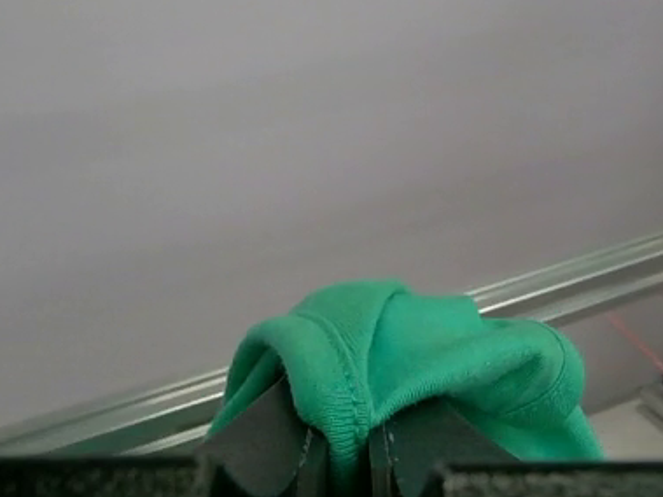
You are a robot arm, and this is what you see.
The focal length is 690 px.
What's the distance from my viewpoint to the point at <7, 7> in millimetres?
571
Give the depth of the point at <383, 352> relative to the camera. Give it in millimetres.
114
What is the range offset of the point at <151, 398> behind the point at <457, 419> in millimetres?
253
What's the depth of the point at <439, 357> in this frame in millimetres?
113
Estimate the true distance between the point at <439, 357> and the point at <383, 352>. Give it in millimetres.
9
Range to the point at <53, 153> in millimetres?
629
